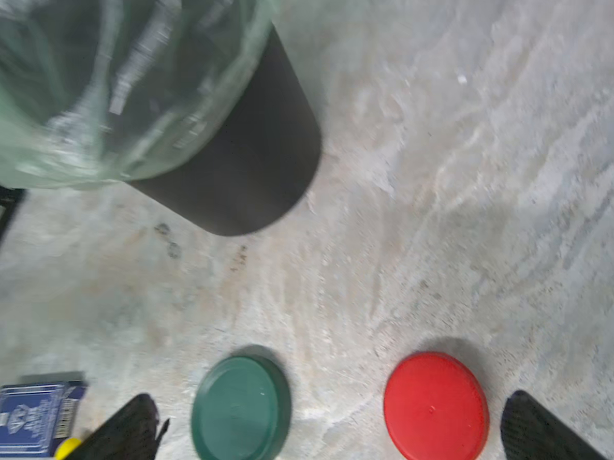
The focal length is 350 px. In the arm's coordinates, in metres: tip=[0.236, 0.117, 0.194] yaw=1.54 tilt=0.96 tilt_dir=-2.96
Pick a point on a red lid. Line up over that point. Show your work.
Red lid: pixel (435, 409)
Spot straight below the gripper: (393, 405)
Offset right in the picture ≈ 0.028 m
Offset up in the picture ≈ -0.001 m
Picture right, in the arm's axes = (cos(yaw), sin(yaw)) = (cos(1.54), sin(1.54)) = (0.031, 1.000)
Picture up, in the arm's axes = (-sin(yaw), cos(yaw)) = (-1.000, 0.031)
Move = offset right × picture right + offset up × picture up = 0.028 × (0.031, 1.000) + (-0.001) × (-1.000, 0.031) = (0.002, 0.028) m
New position = tip + move = (0.236, 0.117) + (0.002, 0.028) = (0.238, 0.145) m
Distance to move = √(0.002² + 0.028²) = 0.028 m
Lined up to begin with (within 0.02 m)? 0.028 ≥ 0.02, so no
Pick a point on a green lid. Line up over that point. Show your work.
Green lid: pixel (242, 406)
Spot straight below the gripper: (393, 405)
Offset right in the picture ≈ -0.120 m
Offset up in the picture ≈ -0.003 m
Picture right, in the arm's axes = (cos(yaw), sin(yaw)) = (cos(1.54), sin(1.54)) = (0.031, 1.000)
Picture up, in the arm's axes = (-sin(yaw), cos(yaw)) = (-1.000, 0.031)
Move = offset right × picture right + offset up × picture up = -0.120 × (0.031, 1.000) + (-0.003) × (-1.000, 0.031) = (-0.001, -0.120) m
New position = tip + move = (0.236, 0.117) + (-0.001, -0.120) = (0.235, -0.003) m
Distance to move = √((-0.001)² + (-0.120)²) = 0.120 m
Lined up to begin with (within 0.02 m)? 0.120 ≥ 0.02, so no
